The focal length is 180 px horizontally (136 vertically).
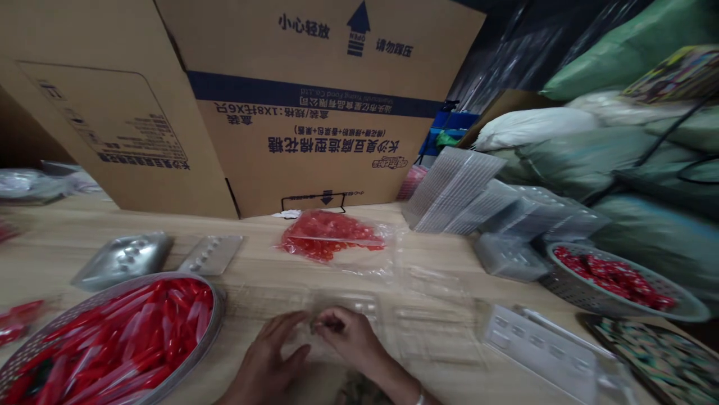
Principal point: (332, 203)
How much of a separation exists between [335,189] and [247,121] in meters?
0.369

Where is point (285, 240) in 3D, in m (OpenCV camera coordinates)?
(-0.132, 0.138, 0.504)

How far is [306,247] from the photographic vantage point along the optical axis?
1.597ft

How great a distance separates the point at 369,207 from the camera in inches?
29.78

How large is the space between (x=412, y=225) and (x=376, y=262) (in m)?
0.273

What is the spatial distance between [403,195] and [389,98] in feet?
1.657

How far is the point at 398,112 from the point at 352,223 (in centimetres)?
44.9

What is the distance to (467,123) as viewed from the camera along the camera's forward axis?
62.32 inches

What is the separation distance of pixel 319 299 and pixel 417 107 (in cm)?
70.0

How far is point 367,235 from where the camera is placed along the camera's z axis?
1.893ft

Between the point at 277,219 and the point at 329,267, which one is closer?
the point at 329,267

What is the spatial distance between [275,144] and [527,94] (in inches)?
69.43

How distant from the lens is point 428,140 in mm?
1488

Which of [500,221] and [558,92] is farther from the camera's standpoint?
[558,92]

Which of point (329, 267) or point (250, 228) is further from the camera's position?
point (250, 228)

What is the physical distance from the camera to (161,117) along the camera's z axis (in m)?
0.370

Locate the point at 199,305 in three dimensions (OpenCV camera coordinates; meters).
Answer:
(-0.250, 0.257, 0.337)

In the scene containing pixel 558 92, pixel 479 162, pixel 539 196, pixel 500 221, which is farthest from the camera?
pixel 558 92

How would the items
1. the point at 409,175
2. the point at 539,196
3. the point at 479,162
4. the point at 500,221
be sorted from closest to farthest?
the point at 479,162 < the point at 539,196 < the point at 500,221 < the point at 409,175

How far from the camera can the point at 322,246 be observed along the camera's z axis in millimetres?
513

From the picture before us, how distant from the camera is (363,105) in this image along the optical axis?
45.4 centimetres

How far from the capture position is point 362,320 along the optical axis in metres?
0.294

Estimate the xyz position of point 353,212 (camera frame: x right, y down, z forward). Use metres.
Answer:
(0.085, 0.050, 0.707)
